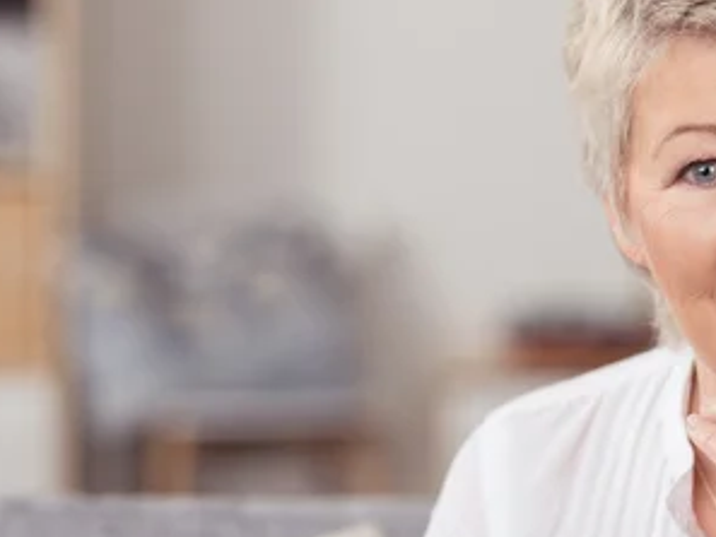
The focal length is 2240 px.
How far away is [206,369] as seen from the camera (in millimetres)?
4538

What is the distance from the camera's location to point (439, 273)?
5141 mm

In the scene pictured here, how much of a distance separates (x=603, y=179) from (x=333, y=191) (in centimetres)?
378

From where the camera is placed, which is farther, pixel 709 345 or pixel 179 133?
pixel 179 133

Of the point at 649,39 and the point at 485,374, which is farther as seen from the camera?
the point at 485,374

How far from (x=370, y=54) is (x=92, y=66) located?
634 millimetres

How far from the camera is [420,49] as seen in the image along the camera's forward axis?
5130 mm

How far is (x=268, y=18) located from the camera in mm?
5136

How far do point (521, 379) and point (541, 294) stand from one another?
0.53 meters

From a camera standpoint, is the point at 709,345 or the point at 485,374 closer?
the point at 709,345

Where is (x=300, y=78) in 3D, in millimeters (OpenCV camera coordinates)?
(-132, -437, 5144)

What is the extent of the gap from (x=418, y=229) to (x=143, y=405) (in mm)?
918

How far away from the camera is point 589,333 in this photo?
15.3 feet

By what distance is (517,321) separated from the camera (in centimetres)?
477

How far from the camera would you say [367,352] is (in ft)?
16.9

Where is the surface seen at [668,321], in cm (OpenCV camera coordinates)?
(20, 3, 143)

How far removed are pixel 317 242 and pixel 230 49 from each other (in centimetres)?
60

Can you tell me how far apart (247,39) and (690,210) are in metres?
3.92

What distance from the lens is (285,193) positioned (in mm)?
5140

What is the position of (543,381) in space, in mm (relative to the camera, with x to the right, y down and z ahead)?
(390, 238, 4690)

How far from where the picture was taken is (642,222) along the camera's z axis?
1323 mm
